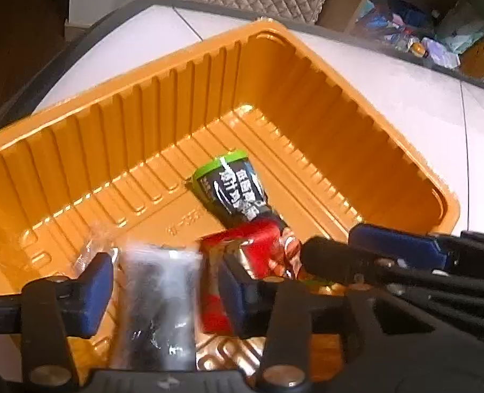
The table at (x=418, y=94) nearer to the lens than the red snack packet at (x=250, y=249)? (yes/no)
No
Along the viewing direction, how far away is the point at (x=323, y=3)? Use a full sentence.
The camera's distance to the point at (x=323, y=3) comes out to 99.4 centimetres.
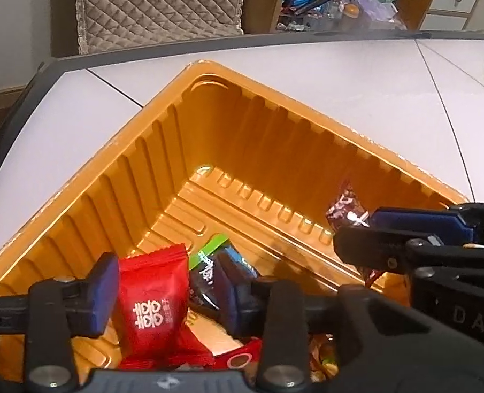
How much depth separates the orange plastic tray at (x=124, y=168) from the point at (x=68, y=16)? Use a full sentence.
Subtracting the depth of the orange plastic tray at (x=124, y=168) from that of the point at (x=68, y=16) gives 85.5 centimetres.
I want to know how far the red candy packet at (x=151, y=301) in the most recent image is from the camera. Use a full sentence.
The depth of the red candy packet at (x=151, y=301) in the most recent image is 19.4 centimetres.
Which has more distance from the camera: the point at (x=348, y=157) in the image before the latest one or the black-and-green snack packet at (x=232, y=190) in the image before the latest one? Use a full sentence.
Looking at the black-and-green snack packet at (x=232, y=190) in the image before the latest one and the point at (x=348, y=157) in the image before the latest one, the one further back is the point at (x=348, y=157) in the image before the latest one.
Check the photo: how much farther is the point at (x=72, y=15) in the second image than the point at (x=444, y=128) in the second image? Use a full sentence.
The offset in depth of the point at (x=72, y=15) in the second image relative to the point at (x=444, y=128) in the second image is 67.0 centimetres.
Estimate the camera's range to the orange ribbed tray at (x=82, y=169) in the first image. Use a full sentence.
Seen from the camera, the orange ribbed tray at (x=82, y=169) in the first image lies at a depth of 22.9 centimetres.
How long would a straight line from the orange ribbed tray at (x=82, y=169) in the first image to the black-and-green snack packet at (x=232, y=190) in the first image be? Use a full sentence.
Between the orange ribbed tray at (x=82, y=169) in the first image and the black-and-green snack packet at (x=232, y=190) in the first image, the distance is 9.7 centimetres.
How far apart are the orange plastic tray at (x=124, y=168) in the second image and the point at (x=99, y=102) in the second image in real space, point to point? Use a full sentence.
A straight line from the orange plastic tray at (x=124, y=168) in the second image to the point at (x=99, y=102) in the second image would be 13.2 centimetres long.
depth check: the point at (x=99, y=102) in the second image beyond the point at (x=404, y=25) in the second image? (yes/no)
No
